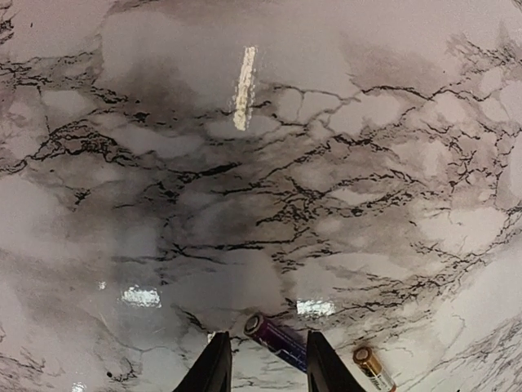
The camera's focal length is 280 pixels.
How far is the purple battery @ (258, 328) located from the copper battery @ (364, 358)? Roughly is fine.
That's roughly 55 mm.
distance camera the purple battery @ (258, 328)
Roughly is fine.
The camera is 100 mm from the purple battery @ (258, 328).
